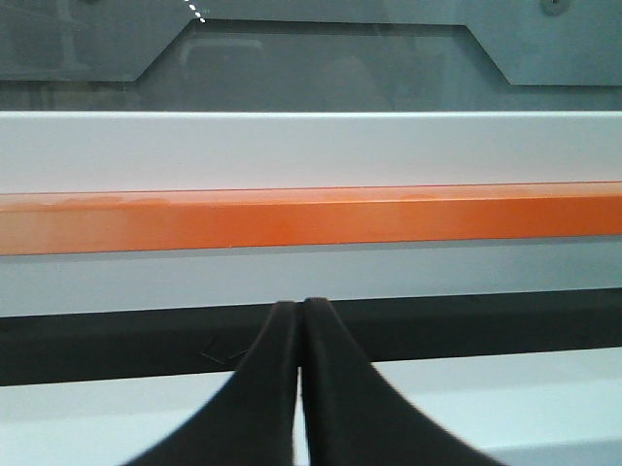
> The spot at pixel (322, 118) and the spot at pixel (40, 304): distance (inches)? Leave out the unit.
6.5
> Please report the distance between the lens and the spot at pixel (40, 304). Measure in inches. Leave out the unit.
9.4
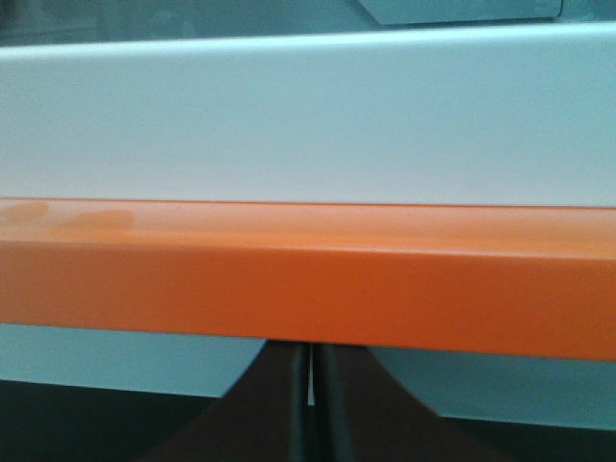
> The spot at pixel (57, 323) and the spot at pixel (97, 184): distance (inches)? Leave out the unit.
1.5
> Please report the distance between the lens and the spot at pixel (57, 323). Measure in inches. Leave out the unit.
4.1
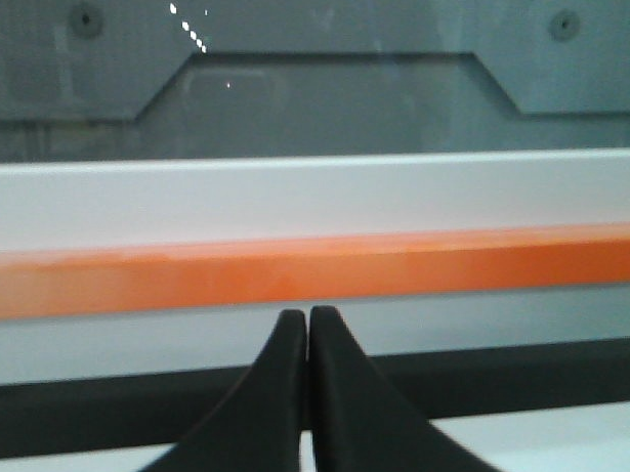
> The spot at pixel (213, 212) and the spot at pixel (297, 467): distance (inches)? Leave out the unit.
7.0
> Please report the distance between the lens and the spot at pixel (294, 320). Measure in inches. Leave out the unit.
4.2
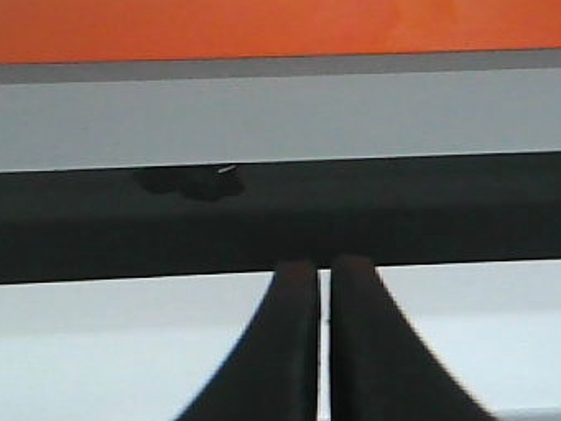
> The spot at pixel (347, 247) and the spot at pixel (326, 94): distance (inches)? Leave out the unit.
4.2
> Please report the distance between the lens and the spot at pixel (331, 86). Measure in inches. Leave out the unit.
9.3
